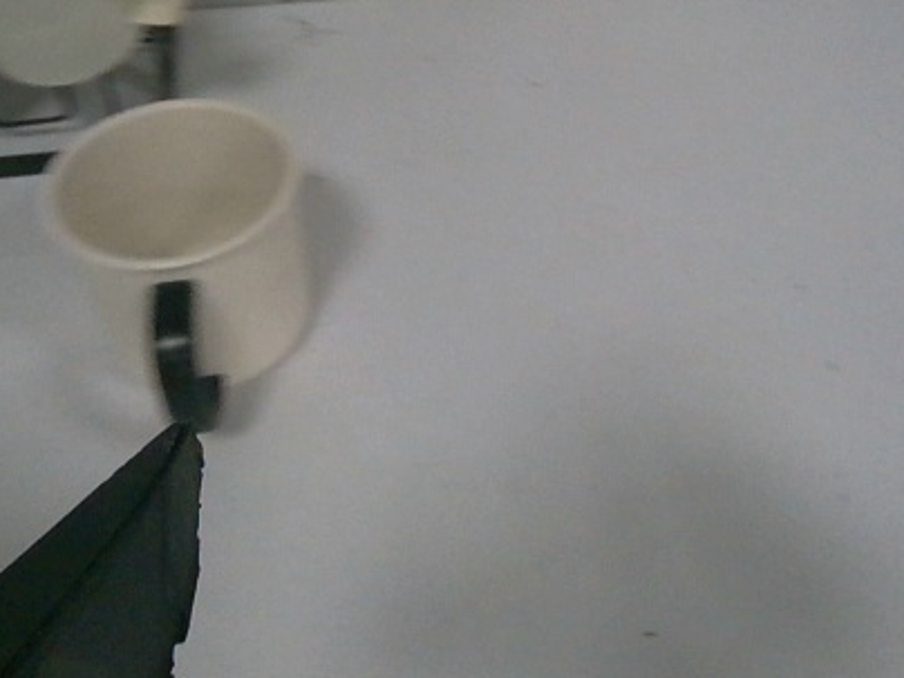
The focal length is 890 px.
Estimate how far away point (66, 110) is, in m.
0.485
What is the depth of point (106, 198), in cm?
36.3
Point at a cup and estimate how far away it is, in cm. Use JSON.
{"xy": [171, 195], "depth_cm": 39.5}
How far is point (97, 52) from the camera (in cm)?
41.3
